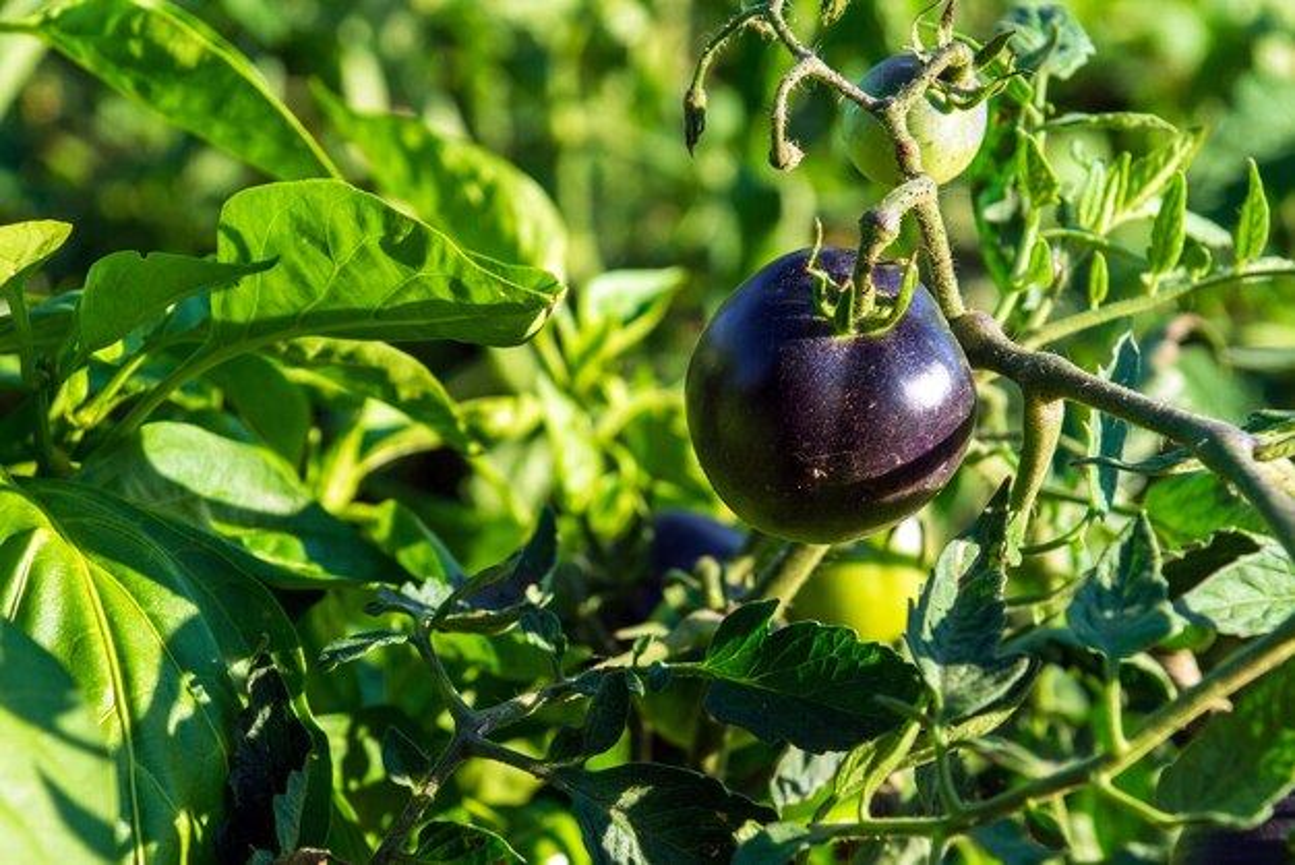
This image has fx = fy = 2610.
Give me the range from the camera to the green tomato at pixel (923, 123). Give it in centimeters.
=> 49.5
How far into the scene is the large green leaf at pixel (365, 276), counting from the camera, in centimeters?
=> 50.9
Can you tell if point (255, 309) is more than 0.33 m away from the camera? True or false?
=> true
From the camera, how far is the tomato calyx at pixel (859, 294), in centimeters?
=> 46.0
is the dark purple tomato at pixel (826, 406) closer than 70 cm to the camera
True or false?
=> true
